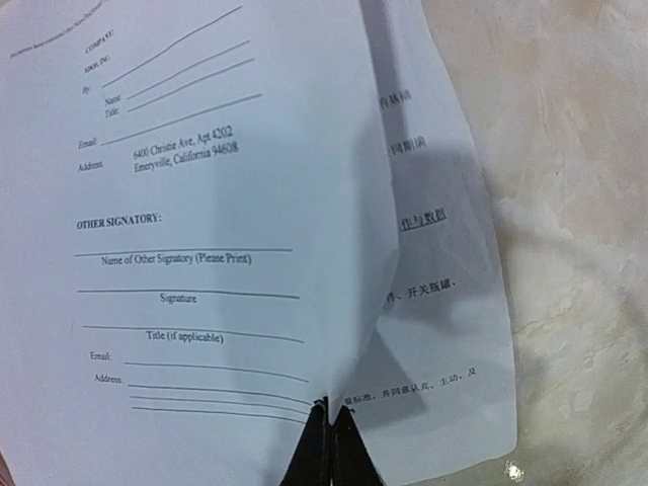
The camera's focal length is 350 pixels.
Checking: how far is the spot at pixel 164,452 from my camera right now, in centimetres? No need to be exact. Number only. 16
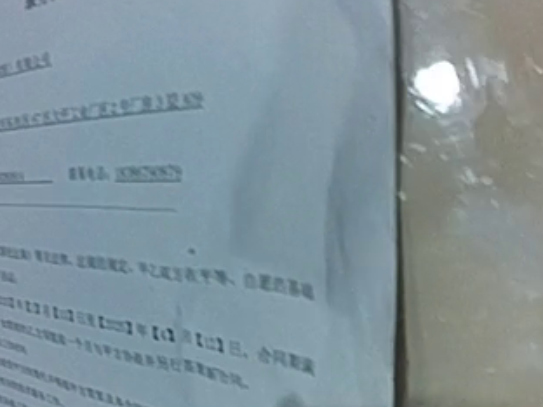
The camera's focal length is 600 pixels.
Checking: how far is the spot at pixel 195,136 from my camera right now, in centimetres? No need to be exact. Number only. 14
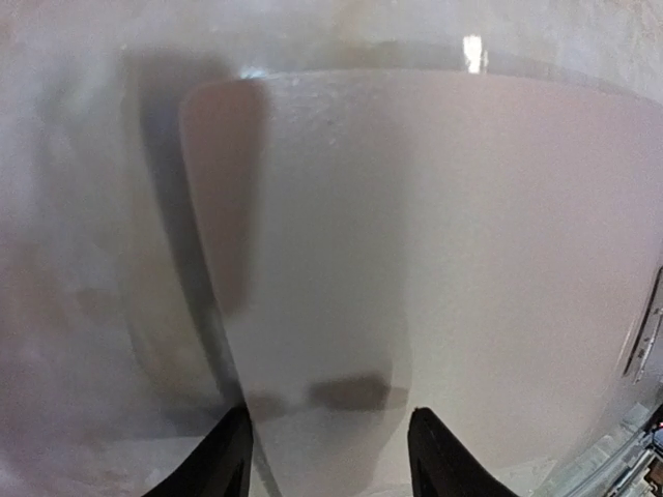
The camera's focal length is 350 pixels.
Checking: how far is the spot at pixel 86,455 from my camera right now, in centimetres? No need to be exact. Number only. 8
